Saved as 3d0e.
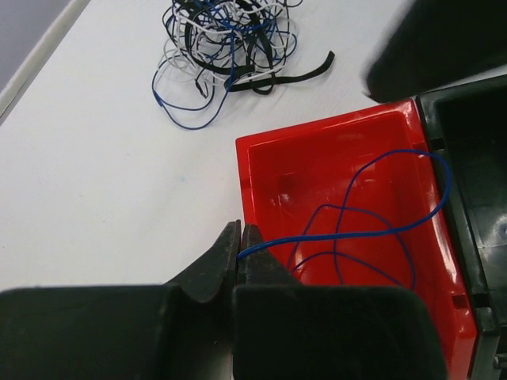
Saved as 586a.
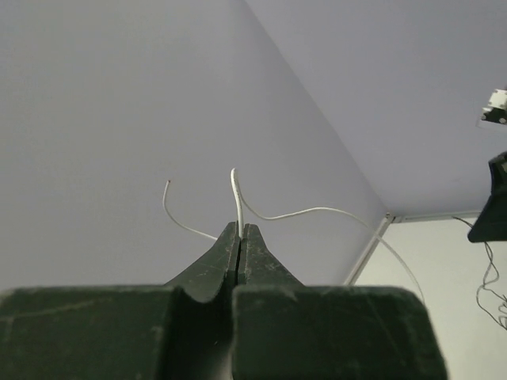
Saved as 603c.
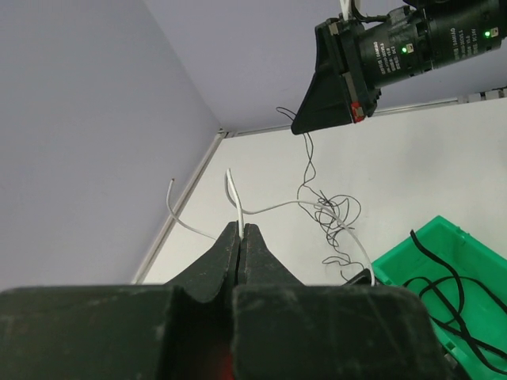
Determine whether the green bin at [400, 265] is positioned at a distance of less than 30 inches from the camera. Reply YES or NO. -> YES
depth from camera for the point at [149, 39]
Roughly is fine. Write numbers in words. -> thirty inches
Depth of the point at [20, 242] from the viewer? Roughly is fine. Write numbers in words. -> twenty inches
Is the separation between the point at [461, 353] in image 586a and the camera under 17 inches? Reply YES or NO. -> NO
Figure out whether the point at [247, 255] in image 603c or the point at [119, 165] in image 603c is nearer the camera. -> the point at [247, 255] in image 603c
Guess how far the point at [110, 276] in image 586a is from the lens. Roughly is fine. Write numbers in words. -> twenty-three inches
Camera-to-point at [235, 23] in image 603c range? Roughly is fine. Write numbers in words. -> twenty-eight inches
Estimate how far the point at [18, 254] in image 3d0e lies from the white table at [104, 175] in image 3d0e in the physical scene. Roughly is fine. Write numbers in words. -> six inches
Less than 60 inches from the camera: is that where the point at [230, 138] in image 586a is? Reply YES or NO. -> YES
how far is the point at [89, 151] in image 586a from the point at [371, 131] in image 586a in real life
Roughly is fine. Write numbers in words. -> twenty-nine inches
